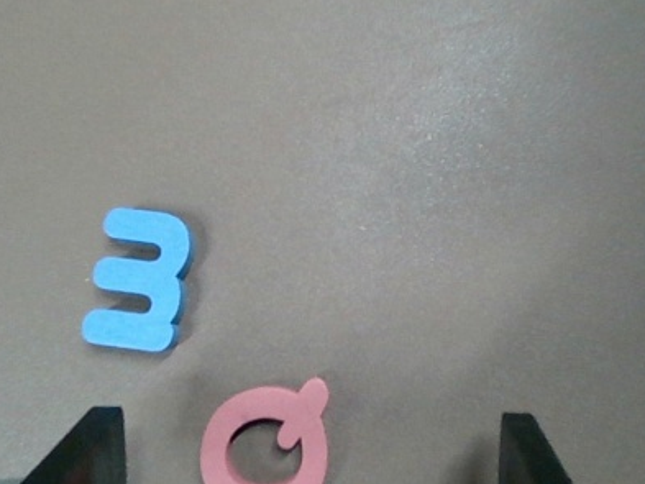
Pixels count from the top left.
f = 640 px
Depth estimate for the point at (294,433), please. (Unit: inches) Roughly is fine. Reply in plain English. Looks like 6 inches.
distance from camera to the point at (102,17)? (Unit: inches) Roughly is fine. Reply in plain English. I'd say 8 inches.
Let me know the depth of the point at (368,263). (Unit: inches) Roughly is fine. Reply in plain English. It's roughly 7 inches from the lens.
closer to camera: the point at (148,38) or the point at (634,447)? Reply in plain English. The point at (634,447) is nearer.
